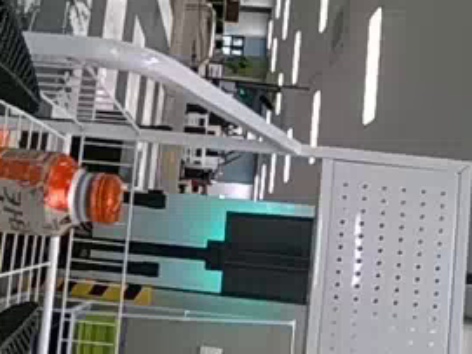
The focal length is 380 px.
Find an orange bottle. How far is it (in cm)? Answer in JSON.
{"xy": [9, 190], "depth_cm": 25.8}
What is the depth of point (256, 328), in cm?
209.6
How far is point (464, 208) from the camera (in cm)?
47.9
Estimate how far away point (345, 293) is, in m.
0.478
